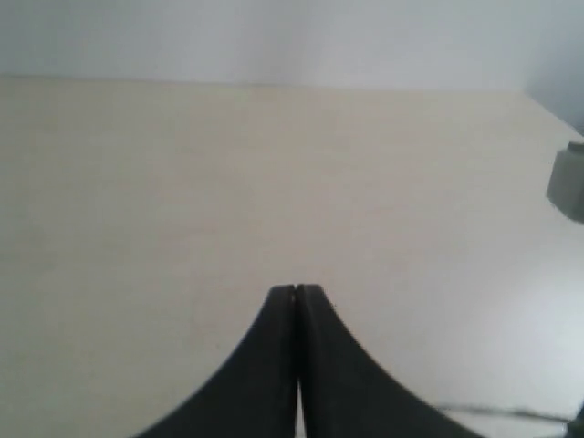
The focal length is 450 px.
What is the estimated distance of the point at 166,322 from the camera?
1.167ft

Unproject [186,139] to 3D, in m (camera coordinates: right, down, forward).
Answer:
(-0.126, -0.072, 0.543)

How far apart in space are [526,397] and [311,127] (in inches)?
16.16

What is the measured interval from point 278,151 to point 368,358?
1.649 feet

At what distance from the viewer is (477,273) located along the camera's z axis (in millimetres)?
505

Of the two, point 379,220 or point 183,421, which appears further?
point 379,220

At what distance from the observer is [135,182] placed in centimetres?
46.3

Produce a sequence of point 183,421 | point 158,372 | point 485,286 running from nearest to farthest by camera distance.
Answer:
1. point 183,421
2. point 158,372
3. point 485,286

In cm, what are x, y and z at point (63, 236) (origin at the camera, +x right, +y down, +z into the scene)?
(-19.5, 3.3, 38.8)

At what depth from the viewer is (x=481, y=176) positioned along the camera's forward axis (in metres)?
0.67

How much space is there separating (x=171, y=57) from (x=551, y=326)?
1.860 feet

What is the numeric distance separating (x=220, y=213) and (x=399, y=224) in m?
0.21

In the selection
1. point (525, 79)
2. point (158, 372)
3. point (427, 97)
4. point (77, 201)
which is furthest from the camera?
point (525, 79)

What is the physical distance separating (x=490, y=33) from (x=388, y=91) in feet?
0.73

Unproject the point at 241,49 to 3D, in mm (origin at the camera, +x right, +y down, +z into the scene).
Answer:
(-71, -217, 655)

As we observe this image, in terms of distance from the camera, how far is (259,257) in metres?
0.43

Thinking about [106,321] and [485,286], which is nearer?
[106,321]

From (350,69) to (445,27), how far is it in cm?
18.2

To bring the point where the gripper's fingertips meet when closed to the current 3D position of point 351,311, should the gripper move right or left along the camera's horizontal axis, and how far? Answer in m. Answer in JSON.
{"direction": "right", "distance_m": 0.055}

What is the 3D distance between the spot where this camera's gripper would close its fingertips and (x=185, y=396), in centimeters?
23.8

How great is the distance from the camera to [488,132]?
79.6 cm

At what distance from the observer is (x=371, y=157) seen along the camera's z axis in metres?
0.63

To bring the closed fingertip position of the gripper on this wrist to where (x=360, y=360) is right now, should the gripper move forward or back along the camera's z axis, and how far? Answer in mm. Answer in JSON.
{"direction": "back", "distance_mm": 40}

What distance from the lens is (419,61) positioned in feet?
2.68

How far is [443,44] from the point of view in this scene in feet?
2.65

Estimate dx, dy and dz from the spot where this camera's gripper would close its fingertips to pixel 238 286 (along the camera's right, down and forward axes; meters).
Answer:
(-0.048, 0.046, 0.281)

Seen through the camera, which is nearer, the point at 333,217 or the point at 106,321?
the point at 106,321
